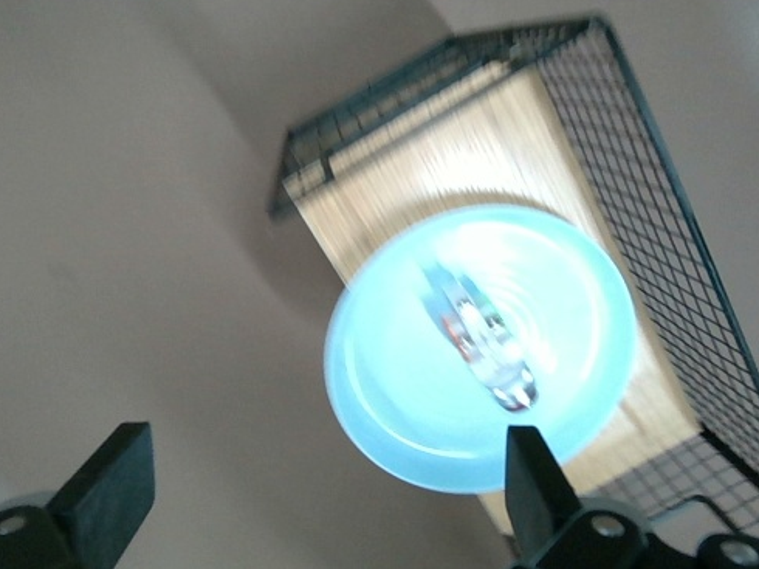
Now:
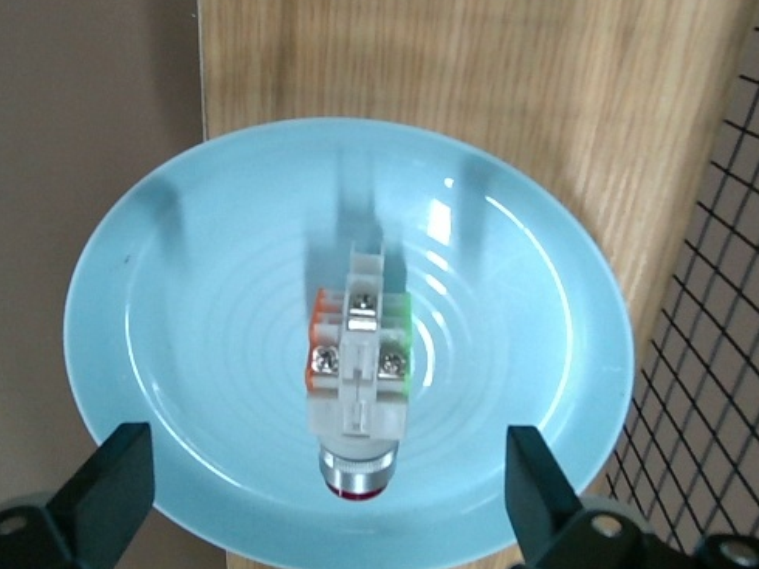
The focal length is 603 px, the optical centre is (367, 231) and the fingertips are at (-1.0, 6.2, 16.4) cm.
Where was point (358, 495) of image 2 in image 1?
[525, 402]
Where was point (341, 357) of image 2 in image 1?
[471, 334]
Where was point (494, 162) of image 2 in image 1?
[478, 207]
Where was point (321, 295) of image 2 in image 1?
[443, 318]
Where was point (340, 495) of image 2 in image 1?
[517, 410]
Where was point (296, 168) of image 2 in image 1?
[396, 270]
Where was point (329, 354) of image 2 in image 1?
[465, 337]
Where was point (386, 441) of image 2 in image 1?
[518, 362]
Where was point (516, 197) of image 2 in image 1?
[498, 216]
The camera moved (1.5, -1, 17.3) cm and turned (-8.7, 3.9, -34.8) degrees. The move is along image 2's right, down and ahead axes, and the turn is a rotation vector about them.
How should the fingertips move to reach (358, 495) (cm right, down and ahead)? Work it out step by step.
In image 1: (525, 402)
Lens distortion: small
Without the rotation = (525, 402) rotated by (8.7, -3.9, 34.8) degrees = (386, 355)
Disparity in y = 355 - 495 = -140 px
Pixels from centre = 355 - 231 = 124 px
Depth = (focal length * move down - pixels from centre * move ahead) / disparity = (603 * (-1) - 124 * 17.3) / (-140) = (-603 - 2145.2) / (-140) = -2748.2 / (-140) = 19.6 cm
Right of the camera = (x - centre x) * depth / focal length = (358 - 367) * 19.6 / 603 = -0.3 cm
Down from the camera = (y - centre y) * depth / focal length = (495 - 231) * 19.6 / 603 = 8.6 cm
From the fingertips = (right, down, depth) - fingertips = (-0.3, 8.6, 19.6) - (-1.0, 6.2, 16.4) = (0.7, 2.4, 3.2) cm
Would closing now pinch that exact spot? no
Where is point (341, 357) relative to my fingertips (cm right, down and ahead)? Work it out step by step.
In image 1: (471, 334)
Lens distortion: small
Without the rotation = (471, 334) rotated by (8.7, -3.9, 34.8) degrees = (381, 274)
Disparity in y = 274 - 357 = -83 px
Pixels from centre = 274 - 231 = 43 px
Depth = (focal length * move down - pixels from centre * move ahead) / disparity = (603 * (-1) - 43 * 17.3) / (-83) = (-603 - 743.9) / (-83) = -1346.9 / (-83) = 16.2 cm
Right of the camera = (x - centre x) * depth / focal length = (341 - 367) * 16.2 / 603 = -0.7 cm
Down from the camera = (y - centre y) * depth / focal length = (357 - 231) * 16.2 / 603 = 3.4 cm
From the fingertips = (right, down, depth) - fingertips = (-0.7, 3.4, 16.2) - (-1.0, 6.2, 16.4) = (0.3, -2.8, -0.2) cm
Would closing now pinch that exact spot? no
